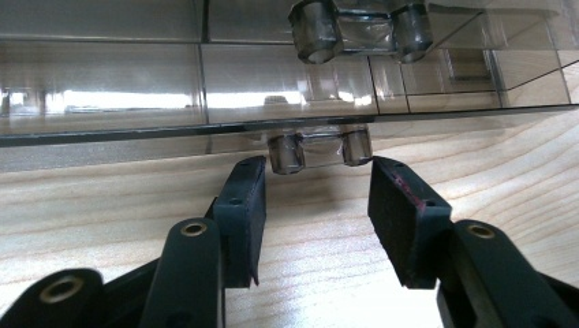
Which is farther away in this picture, the spot at pixel x=515, y=297 or the spot at pixel x=176, y=198?
spot at pixel x=176, y=198

Where along the depth axis is the spot at pixel x=25, y=249, counting from the camera, in centimetres? Roughly is fine.
8

How far away does the spot at pixel x=26, y=183 sit from the point where this was shot, in centimetres? Roughly is fine.
9

Distance of the spot at pixel x=193, y=161 from the lens, in centimetres? Roughly is fine.
10

I'd like to know the distance between the spot at pixel x=176, y=198 and the spot at pixel x=193, y=161. Give it in centimetres. Roughly is fine.
2

nearer the camera? the spot at pixel x=437, y=208 or the spot at pixel x=325, y=287
spot at pixel x=437, y=208

How far does the spot at pixel x=25, y=249 sit from the spot at pixel x=26, y=183, in centimetres? Roughly is fine.
2

